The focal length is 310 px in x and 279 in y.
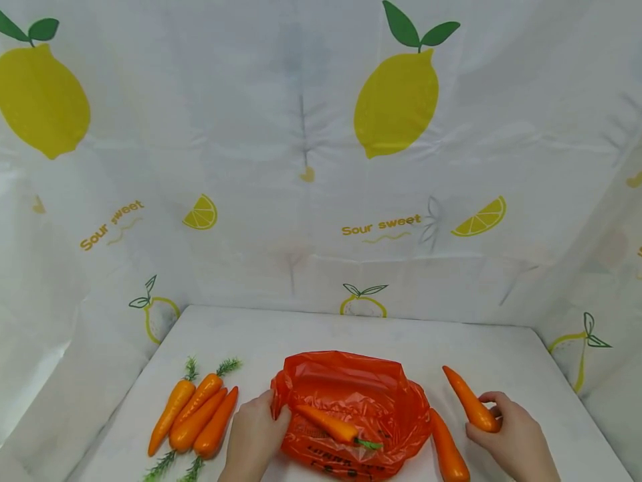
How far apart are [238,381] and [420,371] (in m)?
0.414

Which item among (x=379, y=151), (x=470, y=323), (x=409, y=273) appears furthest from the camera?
(x=470, y=323)

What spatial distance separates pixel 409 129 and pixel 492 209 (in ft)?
0.898

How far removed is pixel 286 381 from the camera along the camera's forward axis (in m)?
0.613

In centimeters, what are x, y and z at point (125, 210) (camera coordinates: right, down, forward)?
(-43.3, -7.4, 69.5)

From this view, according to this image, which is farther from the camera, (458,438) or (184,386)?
(184,386)

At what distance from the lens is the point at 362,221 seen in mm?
667

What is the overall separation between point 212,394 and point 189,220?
42.5cm

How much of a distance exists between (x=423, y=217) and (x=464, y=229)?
0.363 feet

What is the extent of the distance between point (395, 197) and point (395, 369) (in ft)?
1.257

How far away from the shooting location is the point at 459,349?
2.539ft

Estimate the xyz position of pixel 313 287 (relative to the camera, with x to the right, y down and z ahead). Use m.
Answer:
(-0.021, 0.137, 0.826)

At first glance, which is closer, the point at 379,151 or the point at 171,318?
the point at 379,151

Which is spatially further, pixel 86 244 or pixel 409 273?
pixel 409 273

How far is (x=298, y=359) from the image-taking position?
0.639 metres

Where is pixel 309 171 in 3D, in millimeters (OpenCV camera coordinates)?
(-22, -152, 612)

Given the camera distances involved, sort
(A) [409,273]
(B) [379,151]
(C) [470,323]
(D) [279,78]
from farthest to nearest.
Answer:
(C) [470,323] → (A) [409,273] → (B) [379,151] → (D) [279,78]

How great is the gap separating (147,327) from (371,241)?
1.985 ft

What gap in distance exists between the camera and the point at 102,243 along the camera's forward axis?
0.663 meters

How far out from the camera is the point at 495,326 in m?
0.855

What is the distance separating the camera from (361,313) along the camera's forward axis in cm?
89.1

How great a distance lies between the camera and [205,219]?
0.706 m

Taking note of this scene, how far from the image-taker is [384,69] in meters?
0.487
